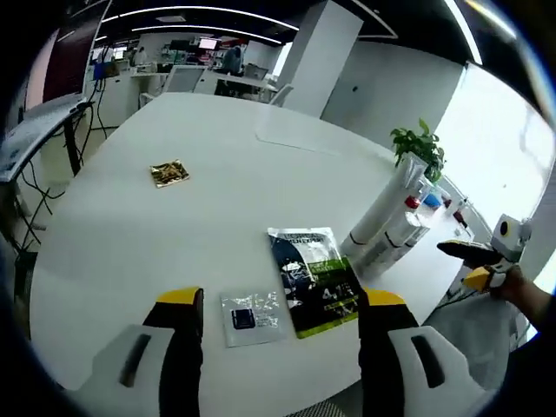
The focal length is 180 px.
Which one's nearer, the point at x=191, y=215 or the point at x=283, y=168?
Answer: the point at x=191, y=215
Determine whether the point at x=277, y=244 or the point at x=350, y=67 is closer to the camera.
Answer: the point at x=277, y=244
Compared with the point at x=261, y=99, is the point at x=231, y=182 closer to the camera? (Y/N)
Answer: Y
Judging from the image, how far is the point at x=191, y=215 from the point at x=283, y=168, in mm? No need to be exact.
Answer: 248 mm
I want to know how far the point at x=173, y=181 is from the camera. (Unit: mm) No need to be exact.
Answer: 276 mm
